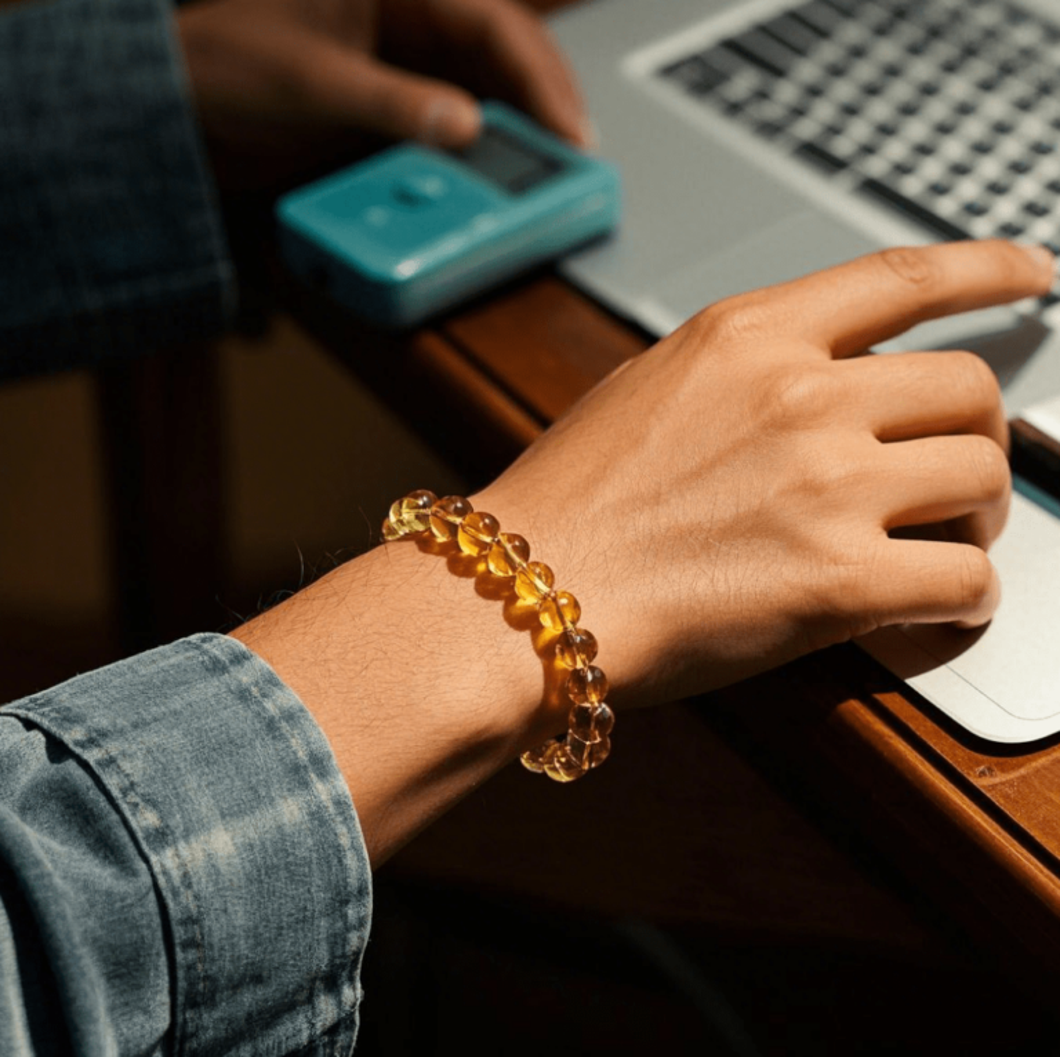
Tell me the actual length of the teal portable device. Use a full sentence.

Along its longest axis, the teal portable device measures 9.4 centimeters.

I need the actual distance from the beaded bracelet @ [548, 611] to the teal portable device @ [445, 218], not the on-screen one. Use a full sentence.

The estimated distance from the teal portable device @ [445, 218] to the beaded bracelet @ [548, 611] is 14.9 centimeters.

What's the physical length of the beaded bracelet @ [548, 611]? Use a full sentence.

Physically, the beaded bracelet @ [548, 611] is about 7.2 centimeters in length.

